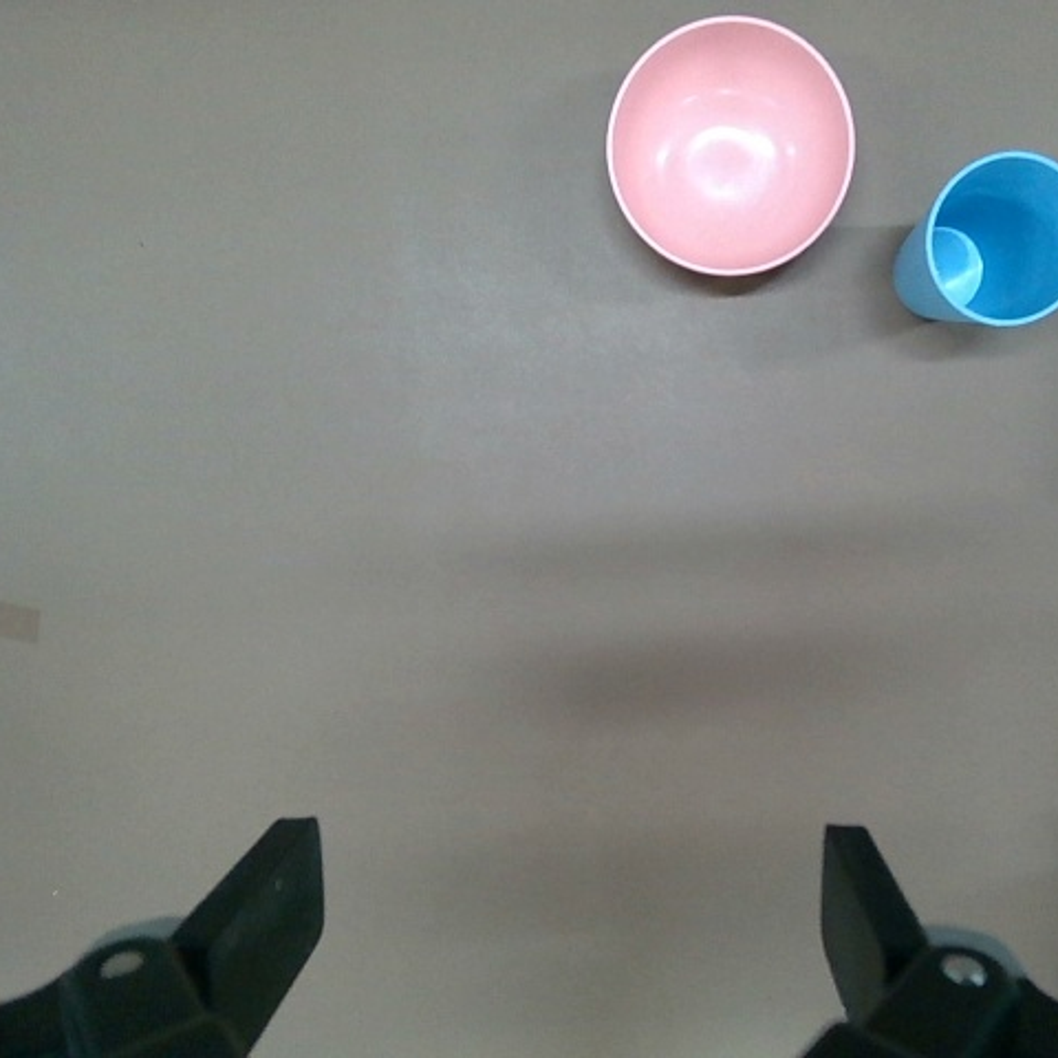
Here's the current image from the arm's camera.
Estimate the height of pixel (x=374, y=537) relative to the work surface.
Relative to the work surface, the height of pixel (x=374, y=537) is 0.0 cm.

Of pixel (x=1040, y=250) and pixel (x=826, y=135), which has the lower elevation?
The one that's lower is pixel (x=826, y=135).

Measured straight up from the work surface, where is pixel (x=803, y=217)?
Pixel (x=803, y=217) is 3.6 cm above the work surface.

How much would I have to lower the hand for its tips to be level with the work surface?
The tool tip's height over the work surface is 38.7 cm.

